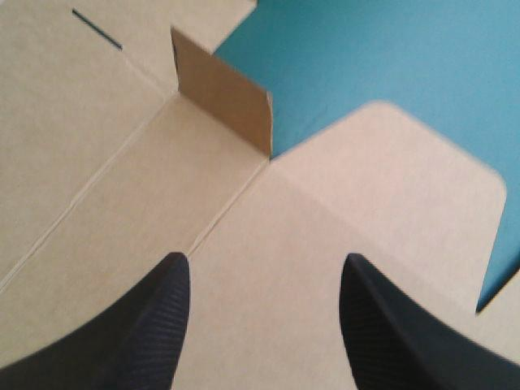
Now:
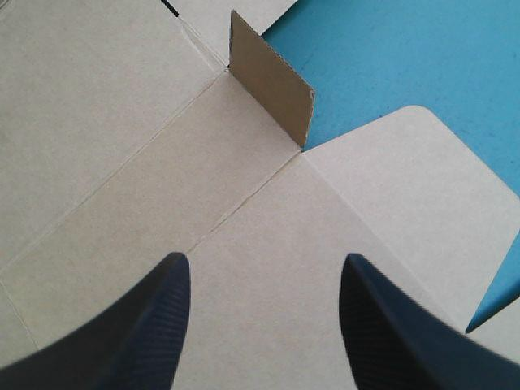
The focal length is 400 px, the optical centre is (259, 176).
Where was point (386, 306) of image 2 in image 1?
on the gripper
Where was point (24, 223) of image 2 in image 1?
out of view
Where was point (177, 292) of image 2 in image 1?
on the gripper
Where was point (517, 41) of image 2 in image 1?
out of view
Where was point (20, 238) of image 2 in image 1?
out of view
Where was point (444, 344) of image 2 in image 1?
on the gripper
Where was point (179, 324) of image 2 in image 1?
on the gripper
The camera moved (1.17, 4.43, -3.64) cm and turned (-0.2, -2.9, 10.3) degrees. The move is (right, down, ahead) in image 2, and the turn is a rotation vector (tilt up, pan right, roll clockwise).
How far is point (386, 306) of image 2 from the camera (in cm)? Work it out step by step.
Same point in image 1: it moves with the camera, so can't triangulate
Depth ≈ 8.9 cm
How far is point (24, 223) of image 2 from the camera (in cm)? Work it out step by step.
Same point in image 1: out of view, so can't triangulate
Depth ≈ 36.2 cm
